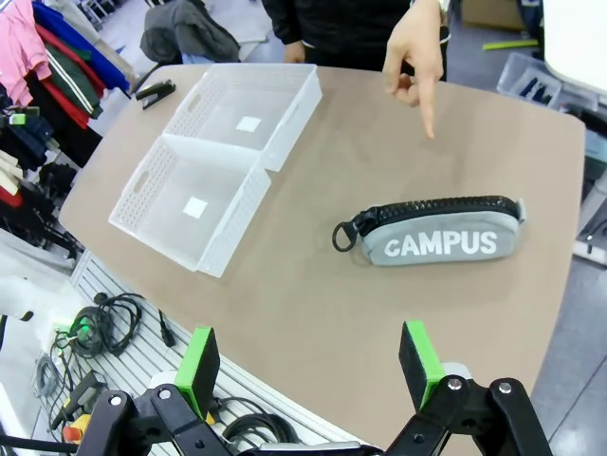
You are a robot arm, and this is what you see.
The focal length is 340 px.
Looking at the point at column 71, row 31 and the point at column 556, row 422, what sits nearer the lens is the point at column 556, row 422.
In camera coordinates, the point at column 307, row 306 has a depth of 49.2 cm.
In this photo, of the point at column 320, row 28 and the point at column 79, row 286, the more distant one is the point at column 79, row 286.
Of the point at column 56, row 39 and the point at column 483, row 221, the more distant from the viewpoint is the point at column 56, row 39.
